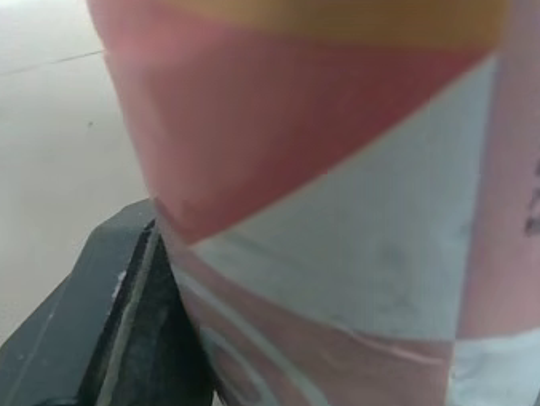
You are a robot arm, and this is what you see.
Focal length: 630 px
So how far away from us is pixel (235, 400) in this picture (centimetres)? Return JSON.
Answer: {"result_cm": 7.1}
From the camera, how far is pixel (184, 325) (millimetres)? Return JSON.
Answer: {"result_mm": 71}
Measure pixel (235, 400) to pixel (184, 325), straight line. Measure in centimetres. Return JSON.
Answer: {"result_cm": 1.0}
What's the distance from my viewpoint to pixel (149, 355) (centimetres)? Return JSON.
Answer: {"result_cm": 6.3}
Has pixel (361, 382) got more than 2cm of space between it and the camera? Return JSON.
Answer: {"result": true}
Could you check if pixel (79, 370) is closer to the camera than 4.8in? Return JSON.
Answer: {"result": true}
